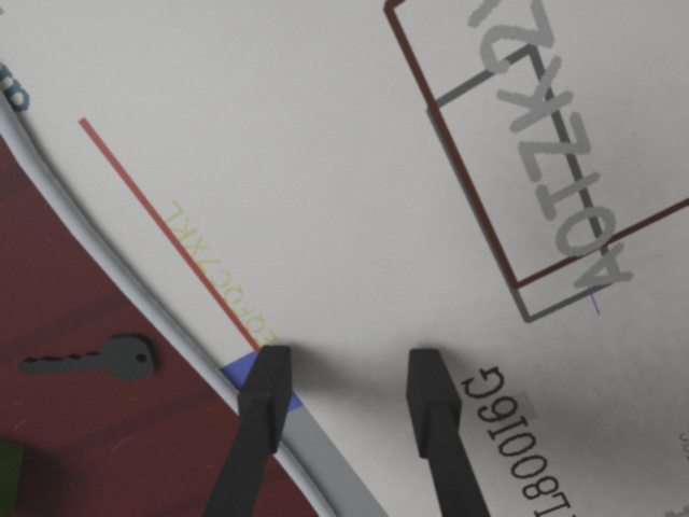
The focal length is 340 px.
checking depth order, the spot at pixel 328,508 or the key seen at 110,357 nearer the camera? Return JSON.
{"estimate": "key seen at 110,357"}
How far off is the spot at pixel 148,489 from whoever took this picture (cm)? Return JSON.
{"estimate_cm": 15}
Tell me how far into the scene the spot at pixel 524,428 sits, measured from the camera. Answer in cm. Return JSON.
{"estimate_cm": 14}
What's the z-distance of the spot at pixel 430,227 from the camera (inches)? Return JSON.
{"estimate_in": 4}
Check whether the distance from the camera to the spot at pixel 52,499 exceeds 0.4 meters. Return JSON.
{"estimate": false}
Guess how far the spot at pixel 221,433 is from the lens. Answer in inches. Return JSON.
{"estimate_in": 6}
